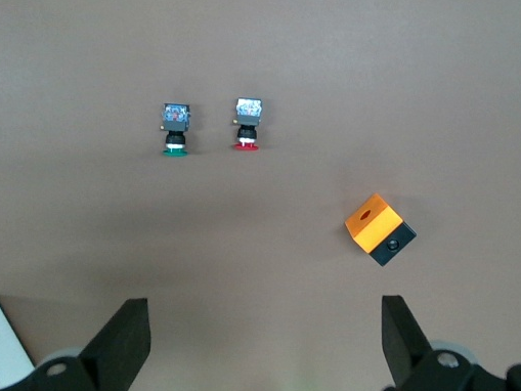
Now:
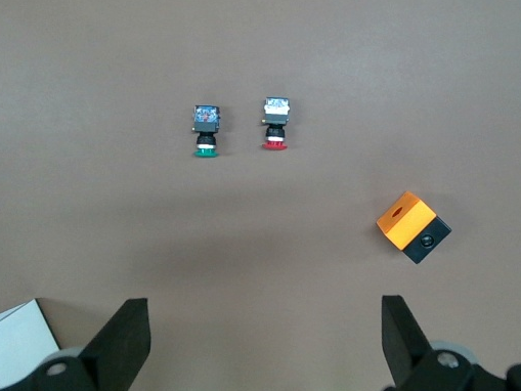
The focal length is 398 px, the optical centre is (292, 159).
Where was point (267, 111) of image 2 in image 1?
[239, 111]
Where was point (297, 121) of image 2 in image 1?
[269, 121]
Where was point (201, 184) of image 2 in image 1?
[169, 183]
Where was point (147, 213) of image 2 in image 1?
[113, 211]
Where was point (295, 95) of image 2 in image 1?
[267, 95]
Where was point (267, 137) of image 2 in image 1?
[238, 138]
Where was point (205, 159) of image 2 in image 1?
[174, 158]
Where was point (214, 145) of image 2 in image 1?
[183, 145]
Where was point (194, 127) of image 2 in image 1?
[163, 126]
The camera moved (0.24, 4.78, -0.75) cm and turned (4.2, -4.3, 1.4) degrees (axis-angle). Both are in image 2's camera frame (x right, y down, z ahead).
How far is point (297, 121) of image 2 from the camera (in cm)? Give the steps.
Match in image 1: (269, 121)
Lens distortion: small
Corrected for the turn = (269, 121) rotated by (-4.2, 4.3, -1.4) degrees = (298, 151)
Disparity in y = 151 - 121 = 30 px
Pixels from centre = 151 - 159 = -8 px
Depth = (focal length * move down - pixels from centre * move ahead) / disparity = (398 * 4.78 - (-8) * (-0.75)) / 30 = (1902.44 - 6) / 30 = 1896.44 / 30 = 63.2 cm
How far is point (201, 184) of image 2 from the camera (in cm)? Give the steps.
Match in image 1: (169, 183)
Lens distortion: small
Corrected for the turn = (169, 183) rotated by (-4.2, 4.3, -1.4) degrees = (201, 214)
Disparity in y = 214 - 184 = 30 px
Pixels from centre = 214 - 159 = 55 px
Depth = (focal length * move down - pixels from centre * move ahead) / disparity = (398 * 4.78 - 55 * (-0.75)) / 30 = (1902.44 - (-41.25)) / 30 = 1943.69 / 30 = 64.8 cm
